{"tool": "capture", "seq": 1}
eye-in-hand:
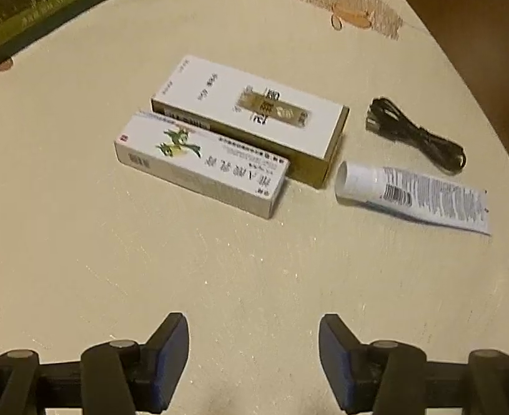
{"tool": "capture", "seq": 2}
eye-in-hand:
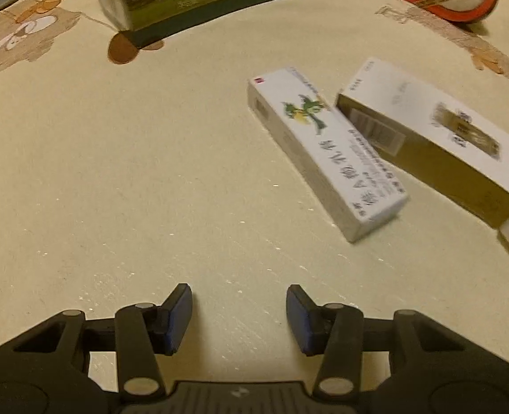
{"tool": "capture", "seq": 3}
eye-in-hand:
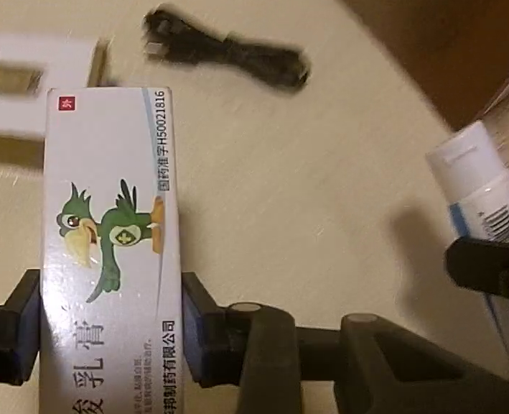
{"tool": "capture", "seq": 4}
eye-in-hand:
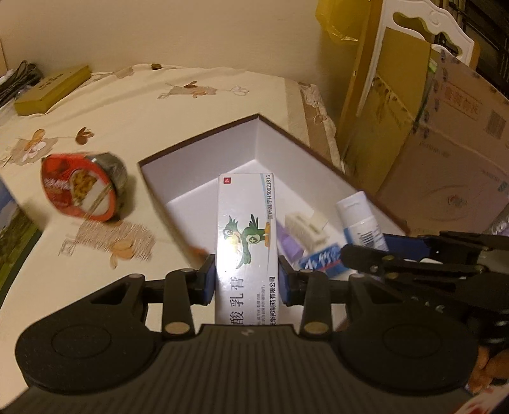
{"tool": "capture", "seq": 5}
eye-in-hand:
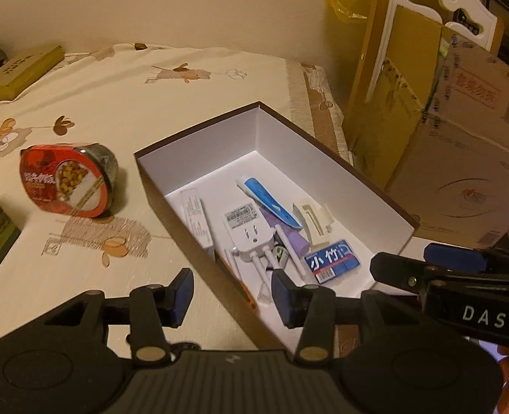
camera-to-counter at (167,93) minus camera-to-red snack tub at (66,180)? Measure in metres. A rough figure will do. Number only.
0.32
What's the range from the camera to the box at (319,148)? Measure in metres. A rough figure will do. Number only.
0.42
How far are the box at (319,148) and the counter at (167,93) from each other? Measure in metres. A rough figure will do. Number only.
0.50
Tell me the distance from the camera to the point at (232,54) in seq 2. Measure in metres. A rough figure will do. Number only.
0.28
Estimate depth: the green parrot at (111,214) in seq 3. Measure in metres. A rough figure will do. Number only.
0.14
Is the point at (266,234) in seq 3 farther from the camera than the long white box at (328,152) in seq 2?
yes
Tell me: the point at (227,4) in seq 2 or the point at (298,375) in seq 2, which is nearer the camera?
point at (298,375) in seq 2
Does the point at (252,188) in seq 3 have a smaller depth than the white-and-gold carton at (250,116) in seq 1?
yes
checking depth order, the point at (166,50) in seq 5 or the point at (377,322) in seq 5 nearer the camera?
point at (377,322) in seq 5
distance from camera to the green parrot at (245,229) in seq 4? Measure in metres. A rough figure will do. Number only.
0.15
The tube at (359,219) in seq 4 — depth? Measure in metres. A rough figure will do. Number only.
0.17
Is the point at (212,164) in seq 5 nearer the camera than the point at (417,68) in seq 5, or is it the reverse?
point at (417,68) in seq 5
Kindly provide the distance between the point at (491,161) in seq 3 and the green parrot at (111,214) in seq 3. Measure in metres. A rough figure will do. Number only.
0.14
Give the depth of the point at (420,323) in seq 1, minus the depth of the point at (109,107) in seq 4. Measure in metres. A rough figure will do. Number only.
-0.36
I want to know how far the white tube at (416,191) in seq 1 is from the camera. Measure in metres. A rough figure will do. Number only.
0.35
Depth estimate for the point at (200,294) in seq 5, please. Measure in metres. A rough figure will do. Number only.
0.38
